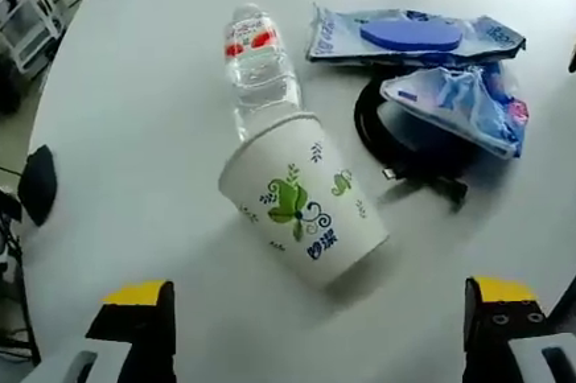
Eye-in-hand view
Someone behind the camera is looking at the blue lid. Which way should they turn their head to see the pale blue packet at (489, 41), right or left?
right

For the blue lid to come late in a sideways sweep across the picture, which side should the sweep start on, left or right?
left

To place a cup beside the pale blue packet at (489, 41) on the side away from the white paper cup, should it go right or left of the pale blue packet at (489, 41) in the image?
right

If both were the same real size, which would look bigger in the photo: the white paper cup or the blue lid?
the white paper cup

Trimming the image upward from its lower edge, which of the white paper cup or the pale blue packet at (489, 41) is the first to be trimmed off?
the white paper cup

